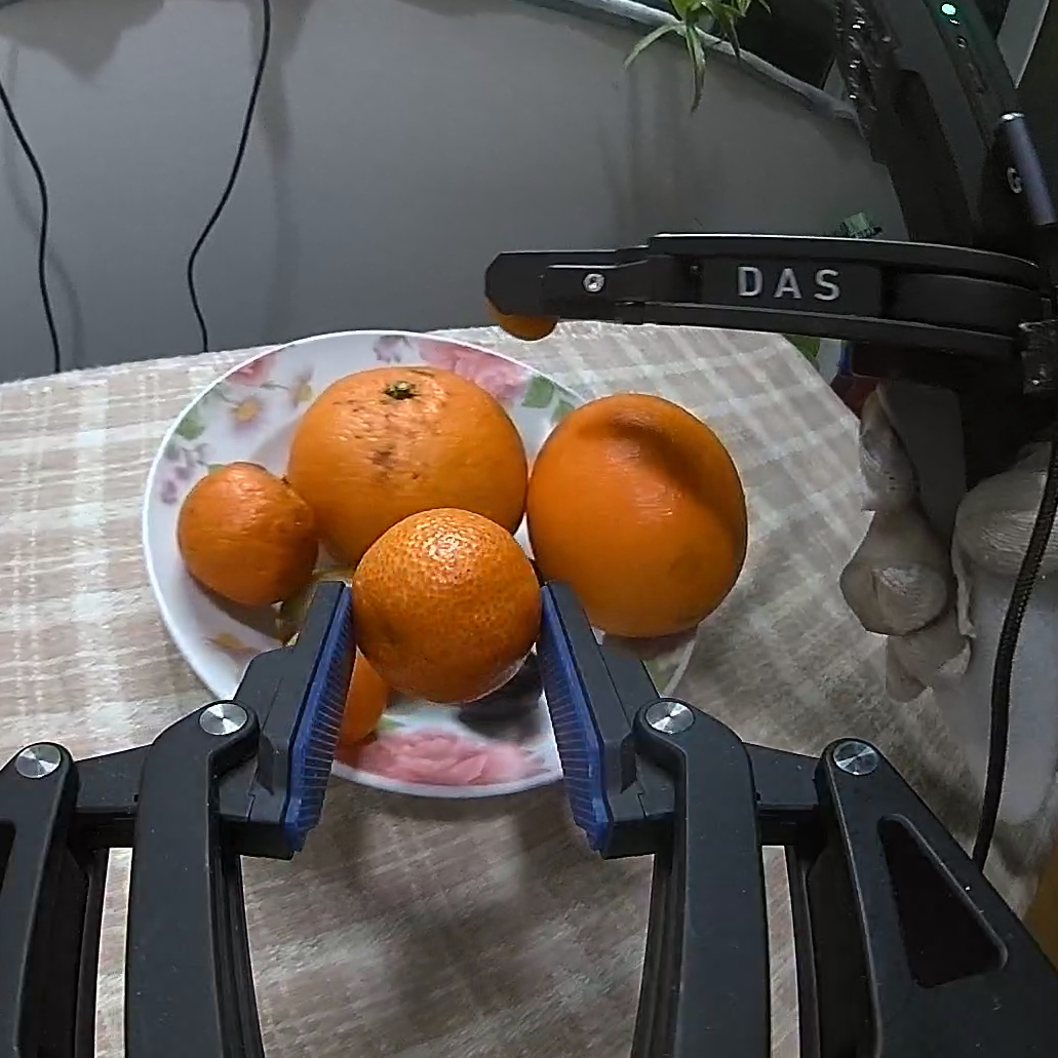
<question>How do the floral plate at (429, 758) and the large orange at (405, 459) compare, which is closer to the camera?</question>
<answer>floral plate</answer>
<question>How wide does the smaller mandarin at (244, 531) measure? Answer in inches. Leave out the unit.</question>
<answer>1.5</answer>
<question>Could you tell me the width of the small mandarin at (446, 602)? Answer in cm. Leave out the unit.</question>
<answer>3.3</answer>
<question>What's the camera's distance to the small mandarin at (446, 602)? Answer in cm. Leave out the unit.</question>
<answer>10.0</answer>
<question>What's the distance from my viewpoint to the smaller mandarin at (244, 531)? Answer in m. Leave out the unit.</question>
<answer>0.144</answer>
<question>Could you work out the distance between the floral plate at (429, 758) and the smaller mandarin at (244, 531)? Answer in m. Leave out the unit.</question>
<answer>0.071</answer>
